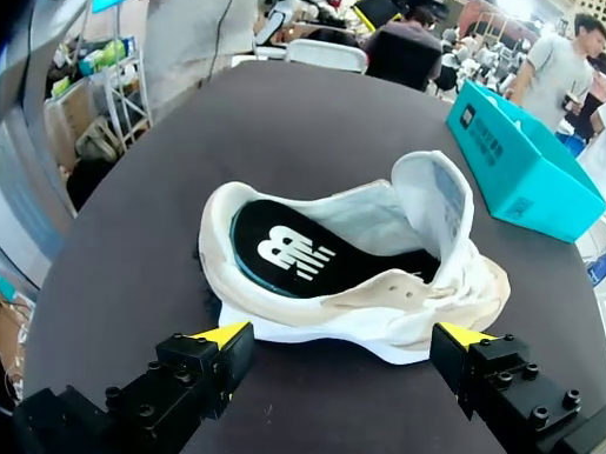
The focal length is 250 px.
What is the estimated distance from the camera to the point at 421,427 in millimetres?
145

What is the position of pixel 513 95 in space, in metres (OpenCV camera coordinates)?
(3.502, -2.394, 2.665)

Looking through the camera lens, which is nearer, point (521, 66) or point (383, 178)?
point (383, 178)

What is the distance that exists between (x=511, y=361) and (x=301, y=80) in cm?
69.7

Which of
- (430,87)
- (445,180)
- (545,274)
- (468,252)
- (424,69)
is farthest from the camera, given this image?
(430,87)

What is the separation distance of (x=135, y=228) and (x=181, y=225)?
6.7cm

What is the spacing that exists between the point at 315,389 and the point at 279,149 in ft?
1.048

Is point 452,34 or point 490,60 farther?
point 452,34

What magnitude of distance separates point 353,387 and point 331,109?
1.591 ft

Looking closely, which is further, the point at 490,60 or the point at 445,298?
the point at 490,60

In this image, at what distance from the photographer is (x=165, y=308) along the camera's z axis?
20.5 centimetres

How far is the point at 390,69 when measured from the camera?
1.330 metres

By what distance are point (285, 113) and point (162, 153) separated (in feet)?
0.787

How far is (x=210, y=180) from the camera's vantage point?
0.314 m

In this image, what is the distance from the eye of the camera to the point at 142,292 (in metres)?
0.211

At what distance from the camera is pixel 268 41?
99.62 inches

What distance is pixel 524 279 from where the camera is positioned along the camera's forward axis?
24.7 centimetres

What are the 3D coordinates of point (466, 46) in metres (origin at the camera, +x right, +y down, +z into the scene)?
(3.052, -3.755, 3.162)

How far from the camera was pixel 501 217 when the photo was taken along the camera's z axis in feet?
1.030

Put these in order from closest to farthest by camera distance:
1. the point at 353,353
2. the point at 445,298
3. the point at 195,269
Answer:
the point at 445,298 < the point at 353,353 < the point at 195,269

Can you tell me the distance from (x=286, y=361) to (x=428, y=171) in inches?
7.09

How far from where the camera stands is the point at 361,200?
16.3 centimetres

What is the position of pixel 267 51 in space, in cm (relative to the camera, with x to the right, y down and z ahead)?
(-50.6, -204.7, 236.0)
